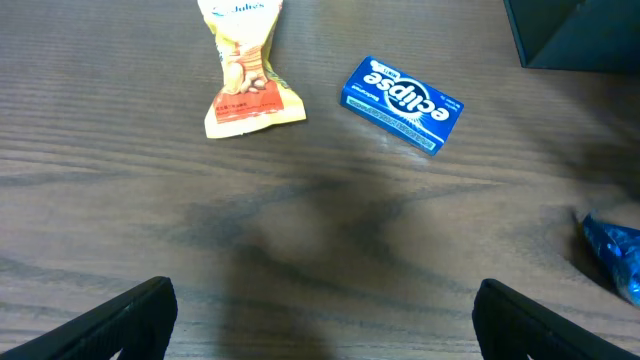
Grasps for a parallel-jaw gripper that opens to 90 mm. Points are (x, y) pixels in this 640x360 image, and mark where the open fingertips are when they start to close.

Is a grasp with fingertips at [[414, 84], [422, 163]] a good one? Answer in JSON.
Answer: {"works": true}

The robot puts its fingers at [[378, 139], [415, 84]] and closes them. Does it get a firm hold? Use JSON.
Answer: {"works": true}

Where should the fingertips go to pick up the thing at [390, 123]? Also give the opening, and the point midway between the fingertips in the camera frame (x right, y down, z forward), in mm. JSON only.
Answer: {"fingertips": [[368, 149], [399, 63]], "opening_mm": 80, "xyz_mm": [45, -55, 234]}

